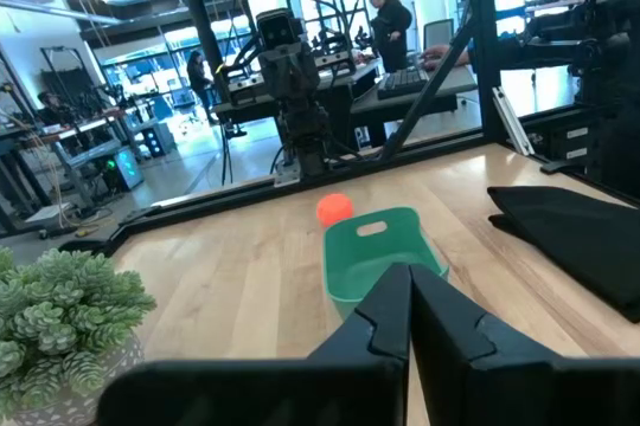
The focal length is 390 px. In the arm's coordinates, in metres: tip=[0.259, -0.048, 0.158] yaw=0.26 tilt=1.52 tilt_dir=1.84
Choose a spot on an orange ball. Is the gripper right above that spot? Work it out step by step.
Orange ball: at (334, 211)
Spot straight below the gripper: below the picture
Offset right in the picture: about -0.096 m
Offset up in the picture: about 0.401 m
Picture right, in the arm's axes = (cos(yaw), sin(yaw)) = (cos(0.26), sin(0.26)) = (0.966, 0.257)
Picture up, in the arm's axes = (-sin(yaw), cos(yaw)) = (-0.257, 0.966)
Move = offset right * picture right + offset up * picture up = -0.096 * (0.966, 0.257) + 0.401 * (-0.257, 0.966) = (-0.196, 0.363) m
Goal = tip + move = (0.259, -0.048) + (-0.196, 0.363) = (0.063, 0.315) m
Length of the move = sqrt((-0.196)^2 + 0.363^2) = 0.413 m
Lined up (within 0.02 m)? 0.413 >= 0.02, so no
